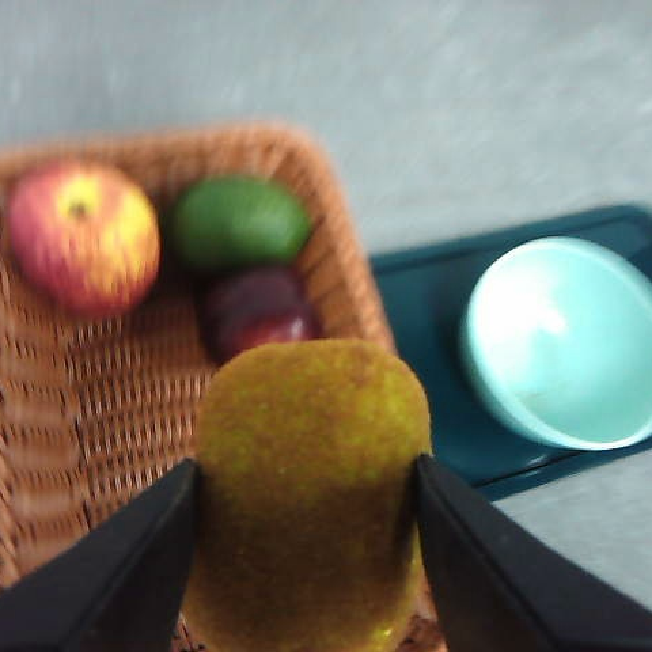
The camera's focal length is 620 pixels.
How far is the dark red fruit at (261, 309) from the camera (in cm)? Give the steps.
Actual span ≈ 5.4 cm
Endpoints: (205, 324), (304, 298)
Span in the image = √((304 − 205)² + (324 − 298)²) = 102 px
Depth = focal length × actual span / span in the image = 620 × 5.4 / 102 = 32.8 cm
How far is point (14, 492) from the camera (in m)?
0.266
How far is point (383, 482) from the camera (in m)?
0.111
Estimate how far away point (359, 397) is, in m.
0.113
